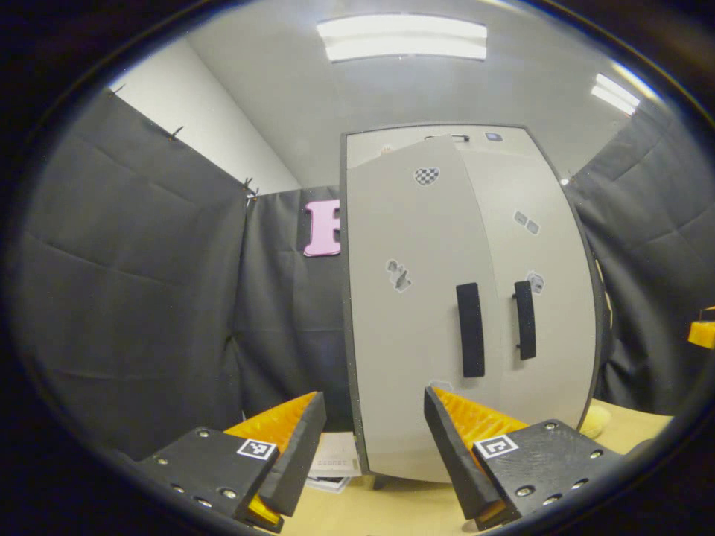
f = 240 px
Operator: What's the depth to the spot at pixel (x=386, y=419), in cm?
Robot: 36.7 cm
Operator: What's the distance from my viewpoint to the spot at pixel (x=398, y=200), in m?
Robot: 0.468 m
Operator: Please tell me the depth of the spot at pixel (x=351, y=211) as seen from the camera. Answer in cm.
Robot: 50.2 cm
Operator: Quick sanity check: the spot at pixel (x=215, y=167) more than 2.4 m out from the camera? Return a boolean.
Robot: False
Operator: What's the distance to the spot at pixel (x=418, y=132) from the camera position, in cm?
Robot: 54.8 cm
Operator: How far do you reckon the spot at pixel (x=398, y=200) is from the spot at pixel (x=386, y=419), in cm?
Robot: 49.8 cm
